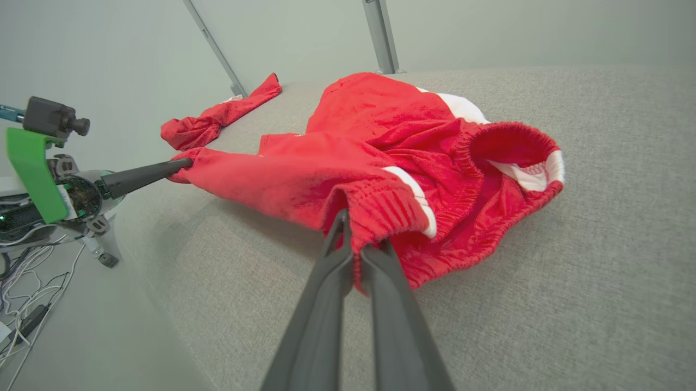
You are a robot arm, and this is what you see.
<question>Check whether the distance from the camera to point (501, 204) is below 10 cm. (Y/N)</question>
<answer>N.</answer>
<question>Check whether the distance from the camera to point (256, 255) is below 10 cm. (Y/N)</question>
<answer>N.</answer>
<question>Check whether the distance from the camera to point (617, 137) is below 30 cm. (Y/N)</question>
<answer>Y.</answer>
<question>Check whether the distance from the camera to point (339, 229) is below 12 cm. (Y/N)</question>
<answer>Y.</answer>
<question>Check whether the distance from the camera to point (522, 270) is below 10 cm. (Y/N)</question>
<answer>N.</answer>
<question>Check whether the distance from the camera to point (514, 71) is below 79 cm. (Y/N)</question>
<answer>Y.</answer>
